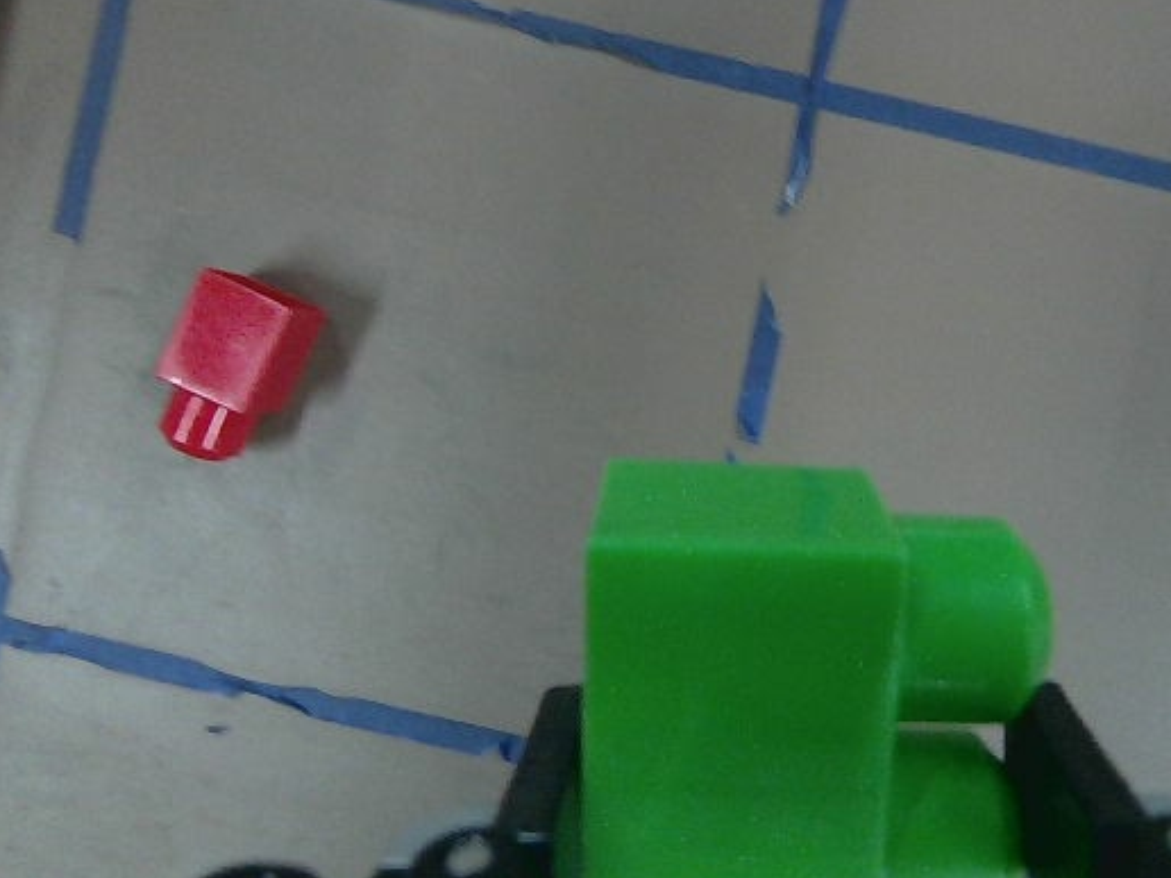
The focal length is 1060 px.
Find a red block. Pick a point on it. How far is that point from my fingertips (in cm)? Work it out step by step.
Where the fingertips would meet: pixel (799, 736), depth ~ 16.0 cm
Red block: pixel (246, 334), depth ~ 32.5 cm
Forward = object depth - fingertip depth = 32.5 - 16.0 = 16.5 cm
Right of the fingertips ~ -15.8 cm
Down from the fingertips ~ -6.4 cm
Distance = sqrt(forward**2 + right**2 + down**2) = sqrt(16.5**2 + (-15.8)**2 + (-6.4)**2) = 23.7 cm
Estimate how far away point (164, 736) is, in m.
0.36
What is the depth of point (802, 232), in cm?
35.9
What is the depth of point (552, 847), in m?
0.12
